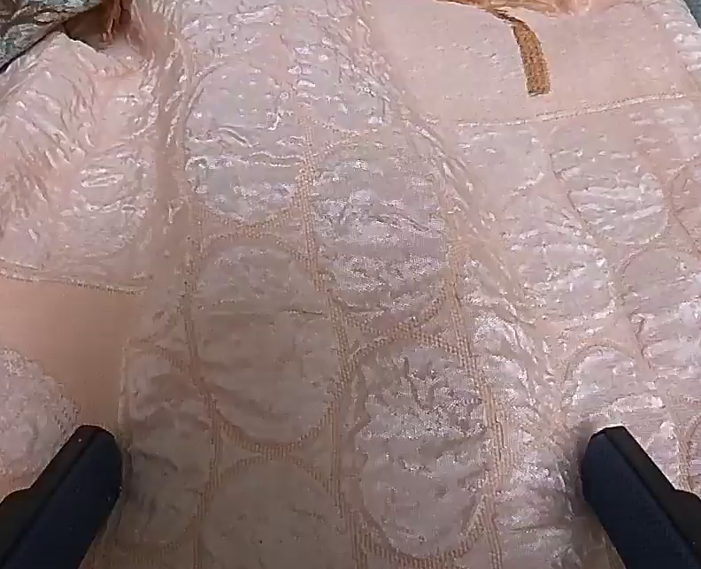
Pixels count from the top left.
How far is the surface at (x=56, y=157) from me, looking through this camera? About 14.0 cm.
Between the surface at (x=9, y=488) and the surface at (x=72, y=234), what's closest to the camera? The surface at (x=9, y=488) is in front.
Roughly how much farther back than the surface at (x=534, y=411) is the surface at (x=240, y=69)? Roughly 2.7 cm farther from the camera.
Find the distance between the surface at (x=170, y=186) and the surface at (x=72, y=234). Just about 3.3 cm.
